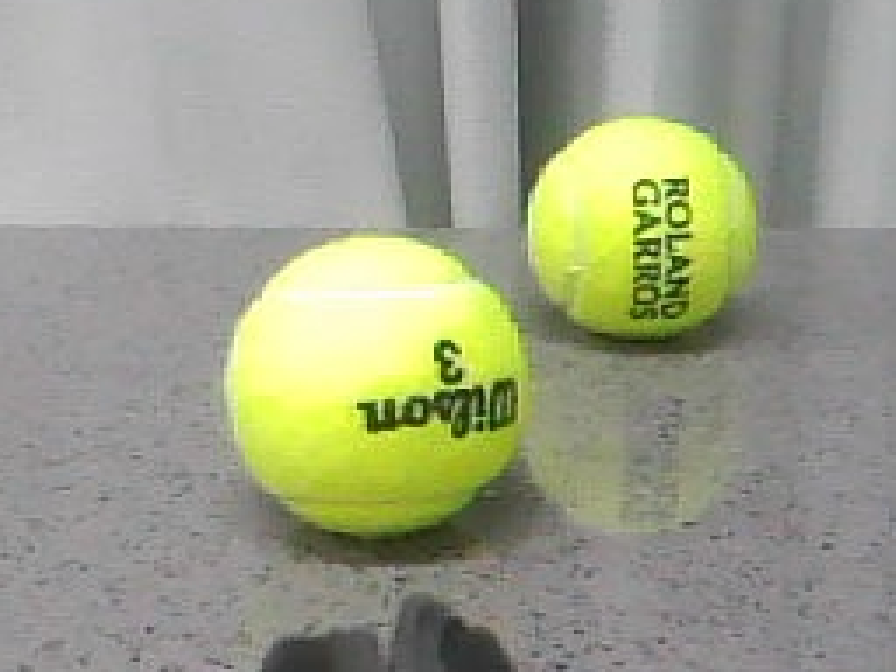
Operator: How wide does the Wilson tennis ball near [372, 386] measure?
Robot: 2.6 inches
